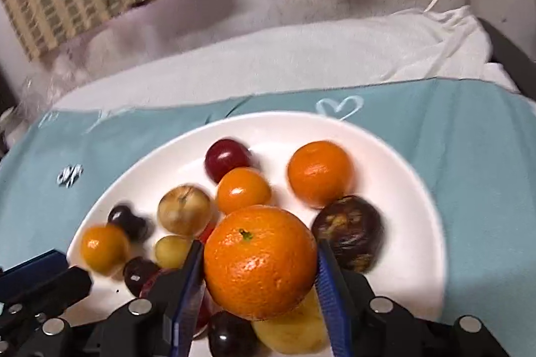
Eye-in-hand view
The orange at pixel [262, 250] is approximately 40 millimeters in width.
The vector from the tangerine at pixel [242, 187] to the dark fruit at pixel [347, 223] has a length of 71 millimeters.
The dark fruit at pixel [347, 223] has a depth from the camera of 163 millimeters.
